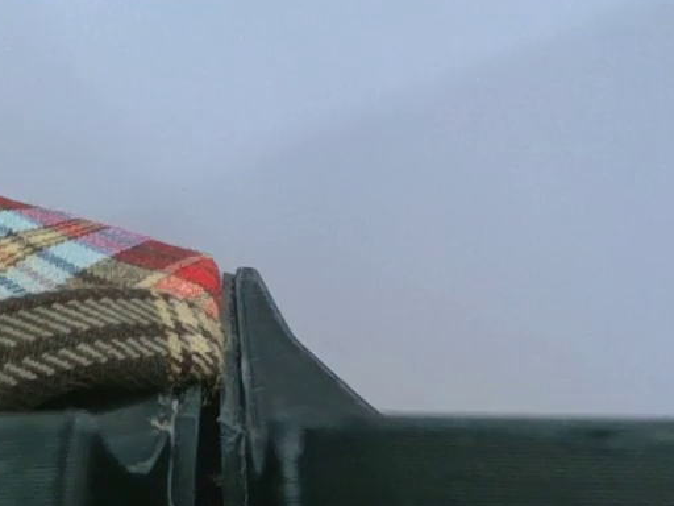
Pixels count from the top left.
### closer to camera: point (x=261, y=403) or point (x=117, y=95)?
Depth-wise, of point (x=261, y=403) and point (x=117, y=95), the nearer is point (x=261, y=403).

### How far away from the viewer does point (x=499, y=54) sit, in centimeters?
The image puts point (x=499, y=54) at a depth of 61.6 centimetres.

### What's the distance from my viewpoint to point (x=457, y=285), in centimeters?
Relative to the camera, point (x=457, y=285) sits at a depth of 68.0 centimetres.

### How far away from the viewer does point (x=115, y=169) sit, in centimeters?
Point (x=115, y=169) lies at roughly 68.2 centimetres from the camera.

